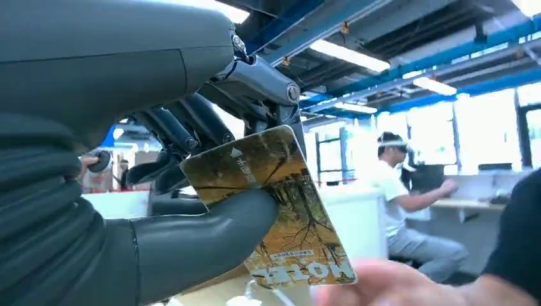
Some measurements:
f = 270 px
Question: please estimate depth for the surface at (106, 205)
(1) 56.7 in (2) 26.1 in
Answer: 1

